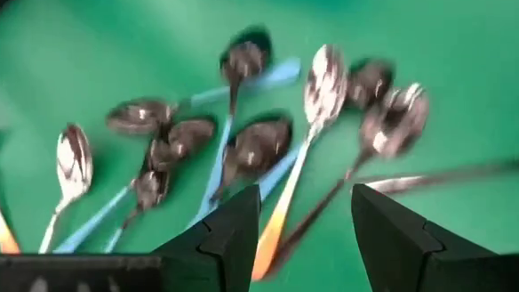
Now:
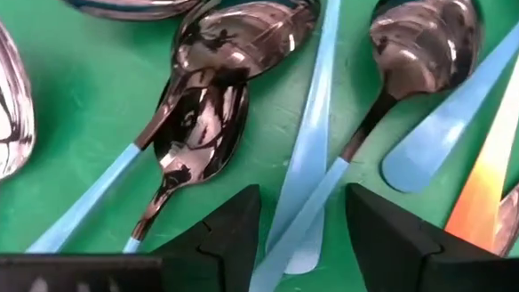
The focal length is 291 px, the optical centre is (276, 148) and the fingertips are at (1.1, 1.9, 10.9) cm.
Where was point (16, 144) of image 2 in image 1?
[82, 183]
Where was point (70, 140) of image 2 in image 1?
[106, 181]
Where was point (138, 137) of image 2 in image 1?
[130, 185]
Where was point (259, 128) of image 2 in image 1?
[187, 182]
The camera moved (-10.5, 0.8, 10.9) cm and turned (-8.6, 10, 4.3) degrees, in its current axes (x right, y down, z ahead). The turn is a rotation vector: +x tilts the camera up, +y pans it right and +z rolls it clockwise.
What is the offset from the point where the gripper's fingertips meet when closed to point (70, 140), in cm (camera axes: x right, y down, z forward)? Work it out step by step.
Match in image 1: (106, 181)
Lens distortion: small
Without the rotation = (106, 181) rotated by (8.6, -10, -4.3) degrees = (33, 155)
Disparity in x = 33 - 70 = -37 px
Pixels from centre = 33 - 276 = -243 px
Depth = (focal length * move right - pixels from centre * move ahead) / disparity = (291 * (-10.5) - (-243) * 10.9) / (-37) = (-3055.5 - (-2648.7)) / (-37) = -406.8 / (-37) = 11.0 cm
Right of the camera = (x - centre x) * depth / focal length = (70 - 276) * 11.0 / 291 = -7.8 cm
Down from the camera = (y - centre y) * depth / focal length = (140 - 148) * 11.0 / 291 = -0.3 cm
Offset = (right, down, depth) - fingertips = (-7.8, -0.3, 11.0) - (1.1, 1.9, 10.9) = (-8.9, -2.2, 0.1) cm
Between the fingers? no
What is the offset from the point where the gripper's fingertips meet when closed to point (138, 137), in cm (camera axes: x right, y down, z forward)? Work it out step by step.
Match in image 1: (130, 185)
Lens distortion: small
Without the rotation = (130, 185) rotated by (8.6, -10, -4.3) degrees = (64, 157)
Disparity in x = 64 - 138 = -74 px
Pixels from centre = 64 - 276 = -212 px
Depth = (focal length * move right - pixels from centre * move ahead) / disparity = (291 * (-10.5) - (-212) * 10.9) / (-74) = (-3055.5 - (-2310.8)) / (-74) = -744.7 / (-74) = 10.1 cm
Right of the camera = (x - centre x) * depth / focal length = (138 - 276) * 10.1 / 291 = -4.8 cm
Down from the camera = (y - centre y) * depth / focal length = (137 - 148) * 10.1 / 291 = -0.4 cm
Offset = (right, down, depth) - fingertips = (-4.8, -0.4, 10.1) - (1.1, 1.9, 10.9) = (-5.9, -2.3, -0.8) cm
Between the fingers? no
